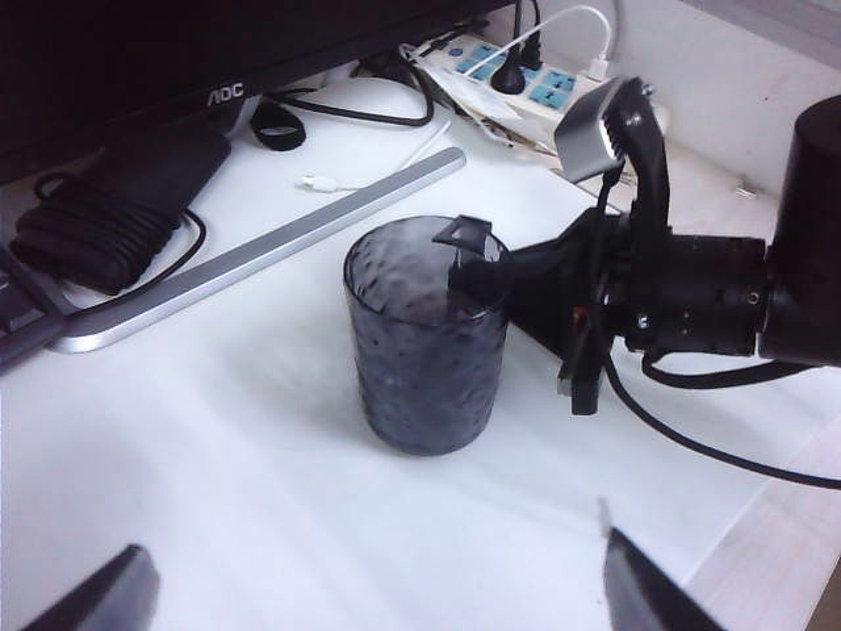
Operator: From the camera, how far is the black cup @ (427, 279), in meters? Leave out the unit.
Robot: 0.28
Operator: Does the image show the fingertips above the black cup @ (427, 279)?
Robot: no
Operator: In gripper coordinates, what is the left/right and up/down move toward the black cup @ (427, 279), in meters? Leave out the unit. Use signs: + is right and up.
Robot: (0.01, -0.04)
